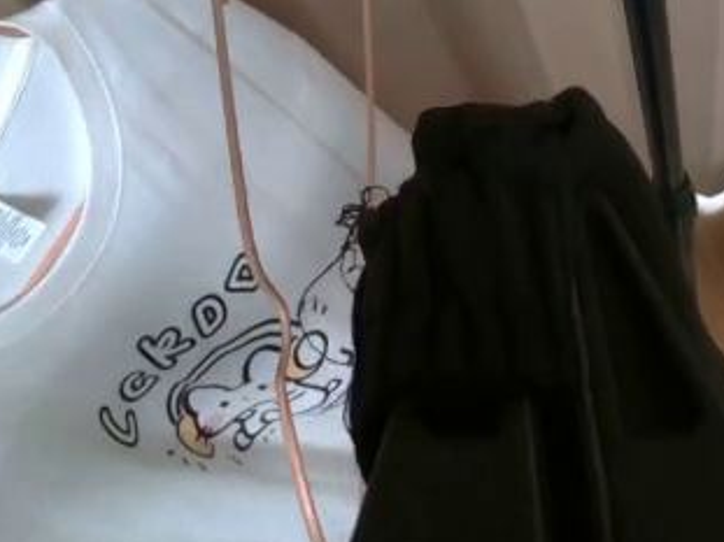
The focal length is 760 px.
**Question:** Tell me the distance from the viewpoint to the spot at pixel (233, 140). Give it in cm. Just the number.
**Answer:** 52.2

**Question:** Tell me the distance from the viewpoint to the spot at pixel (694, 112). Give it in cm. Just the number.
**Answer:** 106.9

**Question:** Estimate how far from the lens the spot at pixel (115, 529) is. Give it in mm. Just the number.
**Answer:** 570

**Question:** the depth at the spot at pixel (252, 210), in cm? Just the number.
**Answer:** 56.7

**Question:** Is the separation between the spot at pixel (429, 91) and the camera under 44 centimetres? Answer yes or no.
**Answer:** No

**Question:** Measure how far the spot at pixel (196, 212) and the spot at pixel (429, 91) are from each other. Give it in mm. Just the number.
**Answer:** 489

